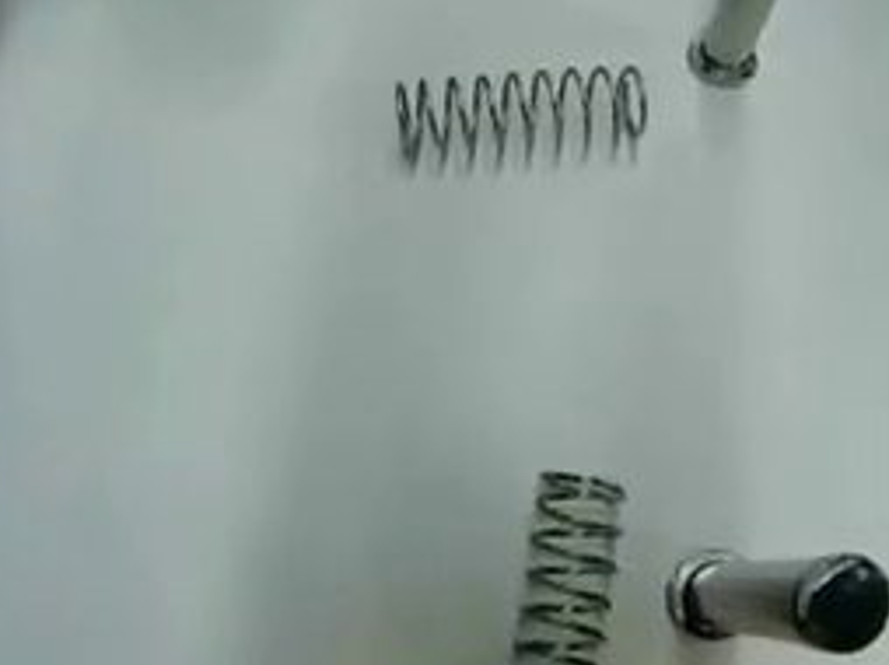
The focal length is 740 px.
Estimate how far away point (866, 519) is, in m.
0.13
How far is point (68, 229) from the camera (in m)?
0.14
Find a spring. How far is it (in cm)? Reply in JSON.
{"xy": [453, 113], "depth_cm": 15.6}
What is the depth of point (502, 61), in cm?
16.0
